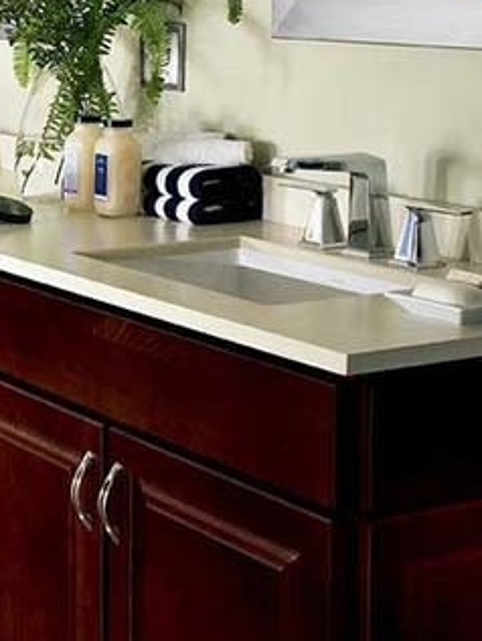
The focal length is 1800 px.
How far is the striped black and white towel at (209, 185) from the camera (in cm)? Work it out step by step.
Edges: (142, 182), (261, 183)
Actual size ≈ 20.2 cm
Apparent size = √((261 - 142)² + (183 - 182)²) = 119 px
Depth = focal length · actual size / apparent size = 1800 · 20.2 / 119 = 305.5 cm
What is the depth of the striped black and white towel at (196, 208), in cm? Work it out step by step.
Edges: (144, 210), (261, 212)
Actual size ≈ 20.0 cm
Apparent size = √((261 - 144)² + (212 - 210)²) = 117 px
Depth = focal length · actual size / apparent size = 1800 · 20.0 / 117 = 307.7 cm
